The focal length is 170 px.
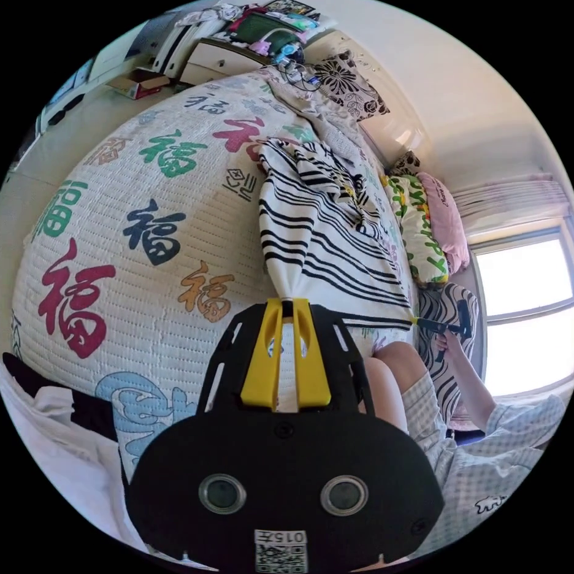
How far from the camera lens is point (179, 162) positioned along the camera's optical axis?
0.647 feet

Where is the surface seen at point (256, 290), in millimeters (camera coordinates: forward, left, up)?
(238, 43, -5)

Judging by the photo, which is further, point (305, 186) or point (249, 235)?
point (305, 186)

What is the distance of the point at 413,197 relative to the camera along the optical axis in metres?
1.02

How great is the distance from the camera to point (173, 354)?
162 millimetres

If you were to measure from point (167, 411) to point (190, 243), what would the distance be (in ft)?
0.69

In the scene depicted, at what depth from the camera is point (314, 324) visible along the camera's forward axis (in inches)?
3.73

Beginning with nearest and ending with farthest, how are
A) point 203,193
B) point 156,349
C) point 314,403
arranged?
point 314,403, point 156,349, point 203,193

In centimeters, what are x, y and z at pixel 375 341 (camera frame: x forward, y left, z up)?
(45.7, -26.3, -16.0)

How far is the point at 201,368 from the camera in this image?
178 millimetres

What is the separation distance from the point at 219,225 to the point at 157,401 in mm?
241

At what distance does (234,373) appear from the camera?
0.221ft

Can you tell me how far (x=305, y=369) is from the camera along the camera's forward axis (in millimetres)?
70

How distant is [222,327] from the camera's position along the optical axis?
20.1 cm

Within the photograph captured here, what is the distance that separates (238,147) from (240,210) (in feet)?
0.54

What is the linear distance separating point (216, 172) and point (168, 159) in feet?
0.27

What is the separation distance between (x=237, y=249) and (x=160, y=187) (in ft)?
0.48

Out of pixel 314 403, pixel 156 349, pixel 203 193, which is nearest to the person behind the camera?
pixel 314 403

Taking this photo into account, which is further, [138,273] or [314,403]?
[138,273]

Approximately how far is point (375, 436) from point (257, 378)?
5.1 cm

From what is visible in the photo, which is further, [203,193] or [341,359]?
[203,193]

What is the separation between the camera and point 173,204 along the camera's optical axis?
0.19 meters

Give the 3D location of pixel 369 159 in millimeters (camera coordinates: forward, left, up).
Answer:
(911, -562, 885)
